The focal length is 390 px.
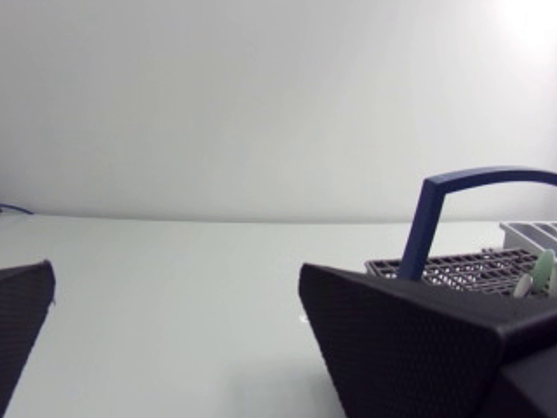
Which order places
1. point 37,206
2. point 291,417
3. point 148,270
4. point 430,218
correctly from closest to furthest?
1. point 430,218
2. point 291,417
3. point 148,270
4. point 37,206

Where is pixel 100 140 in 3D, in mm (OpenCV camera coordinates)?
(-351, -136, 716)

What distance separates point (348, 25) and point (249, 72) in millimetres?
238

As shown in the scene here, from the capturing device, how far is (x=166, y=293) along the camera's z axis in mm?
494

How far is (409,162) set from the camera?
874 mm

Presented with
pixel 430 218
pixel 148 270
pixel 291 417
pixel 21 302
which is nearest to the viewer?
pixel 21 302

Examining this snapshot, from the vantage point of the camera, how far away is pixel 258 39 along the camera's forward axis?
724mm

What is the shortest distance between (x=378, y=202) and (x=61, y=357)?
2.380 ft

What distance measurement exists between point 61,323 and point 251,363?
0.216 metres

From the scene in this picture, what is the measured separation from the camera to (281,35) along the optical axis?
0.732m

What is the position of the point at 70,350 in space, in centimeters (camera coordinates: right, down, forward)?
(-20.1, 15.0, 34.2)

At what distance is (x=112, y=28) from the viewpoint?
656 millimetres

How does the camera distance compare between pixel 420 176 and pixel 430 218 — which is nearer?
pixel 430 218

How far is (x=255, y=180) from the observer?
0.808m

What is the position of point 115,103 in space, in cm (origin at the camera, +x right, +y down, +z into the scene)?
(-31.2, -20.6, 70.1)

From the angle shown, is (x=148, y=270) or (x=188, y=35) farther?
(x=188, y=35)

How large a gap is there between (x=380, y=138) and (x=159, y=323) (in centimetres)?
61.7

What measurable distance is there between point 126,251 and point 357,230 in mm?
463

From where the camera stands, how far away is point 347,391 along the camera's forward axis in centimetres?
9.3

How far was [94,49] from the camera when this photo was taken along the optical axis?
66.0 cm

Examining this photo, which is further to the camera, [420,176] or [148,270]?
[420,176]

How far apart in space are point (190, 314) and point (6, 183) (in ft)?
1.835

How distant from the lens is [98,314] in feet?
1.362
